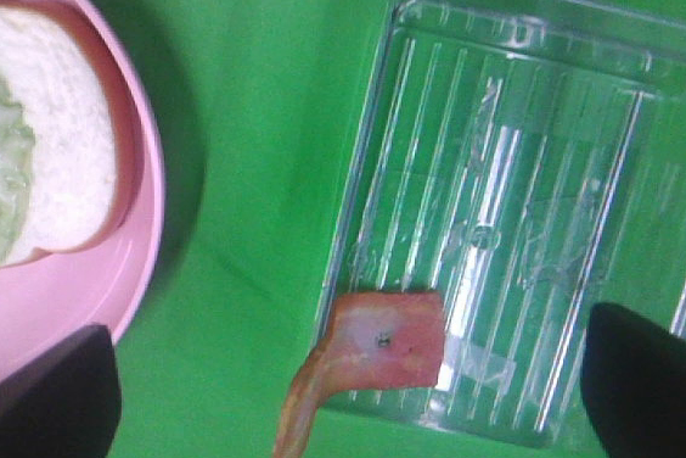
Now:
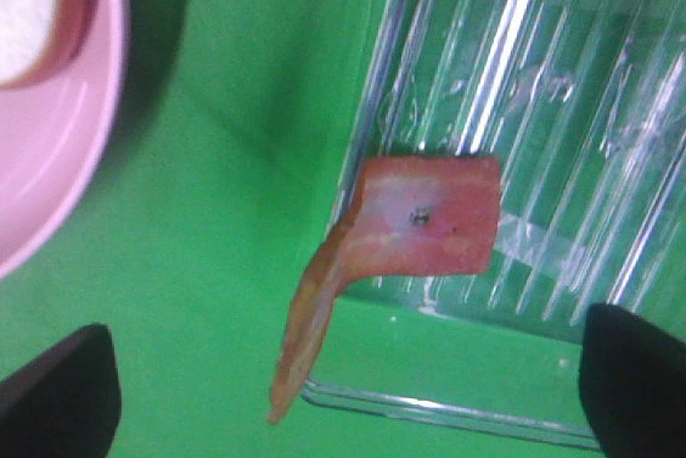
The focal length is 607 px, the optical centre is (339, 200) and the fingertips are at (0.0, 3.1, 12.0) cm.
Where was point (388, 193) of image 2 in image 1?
[357, 321]
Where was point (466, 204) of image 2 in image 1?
[418, 329]
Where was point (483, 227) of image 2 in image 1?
[432, 347]
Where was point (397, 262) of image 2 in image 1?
[366, 378]
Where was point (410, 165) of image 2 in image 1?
[373, 298]
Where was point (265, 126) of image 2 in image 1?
[262, 272]
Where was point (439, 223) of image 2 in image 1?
[398, 345]
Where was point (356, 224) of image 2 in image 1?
[331, 347]
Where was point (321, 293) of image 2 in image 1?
[303, 401]
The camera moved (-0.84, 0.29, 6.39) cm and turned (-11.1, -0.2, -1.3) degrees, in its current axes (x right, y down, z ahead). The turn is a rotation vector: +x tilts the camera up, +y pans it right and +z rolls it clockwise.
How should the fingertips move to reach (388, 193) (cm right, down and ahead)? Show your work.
Same point in image 1: (357, 321)
Lens distortion: small
With the camera's turn undone = (357, 321) rotated by (11.1, 0.2, 1.3) degrees = (357, 202)
Parallax in x = 357 - 388 = -31 px
Pixels from centre = 357 - 339 = 18 px
Depth = (focal length * move right - pixels from centre * move ahead) / parallax = (607 * (-0.84) - 18 * 6.39) / (-31) = (-509.88 - 115.02) / (-31) = -624.9 / (-31) = 20.2 cm
Right of the camera = (x - centre x) * depth / focal length = (388 - 339) * 20.2 / 607 = 1.6 cm
Down from the camera = (y - centre y) * depth / focal length = (193 - 200) * 20.2 / 607 = -0.2 cm
Offset = (right, down, depth) - fingertips = (1.6, -0.2, 20.2) - (0.0, 3.1, 12.0) = (1.6, -3.3, 8.2) cm
Between the fingers? no
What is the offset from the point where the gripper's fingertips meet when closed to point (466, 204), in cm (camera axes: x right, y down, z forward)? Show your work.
Same point in image 1: (418, 329)
Lens distortion: small
With the camera's turn undone = (418, 329) rotated by (11.1, 0.2, 1.3) degrees = (417, 211)
Parallax in x = 417 - 466 = -49 px
Pixels from centre = 417 - 339 = 78 px
Depth = (focal length * move right - pixels from centre * move ahead) / parallax = (607 * (-0.84) - 78 * 6.39) / (-49) = (-509.88 - 498.42) / (-49) = -1008.3 / (-49) = 20.6 cm
Right of the camera = (x - centre x) * depth / focal length = (466 - 339) * 20.6 / 607 = 4.3 cm
Down from the camera = (y - centre y) * depth / focal length = (204 - 200) * 20.6 / 607 = 0.1 cm
Offset = (right, down, depth) - fingertips = (4.3, 0.1, 20.6) - (0.0, 3.1, 12.0) = (4.3, -3.0, 8.6) cm
Between the fingers? no
